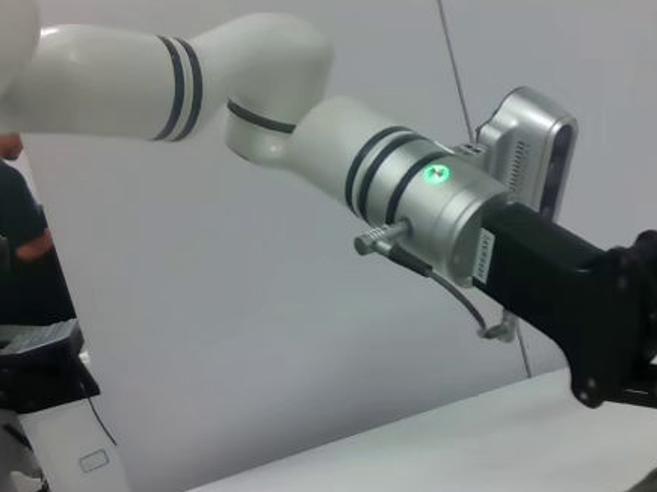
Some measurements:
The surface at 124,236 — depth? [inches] 33.2 in
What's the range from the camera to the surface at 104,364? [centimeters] 84.7 cm
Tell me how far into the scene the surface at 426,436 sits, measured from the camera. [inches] 31.1 in
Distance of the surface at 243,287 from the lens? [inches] 34.0 in
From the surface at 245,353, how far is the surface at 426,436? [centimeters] 19.2 cm
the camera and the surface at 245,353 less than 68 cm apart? no
